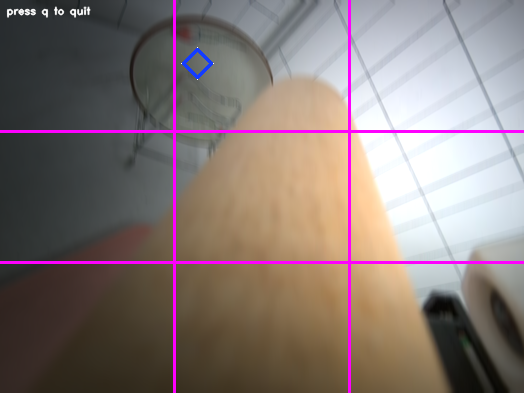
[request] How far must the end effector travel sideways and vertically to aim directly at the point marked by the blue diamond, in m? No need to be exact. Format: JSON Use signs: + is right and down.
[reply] {"right_m": -0.11, "down_m": -0.11}
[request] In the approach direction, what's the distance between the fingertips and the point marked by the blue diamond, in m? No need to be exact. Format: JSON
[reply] {"result_m": 0.29}
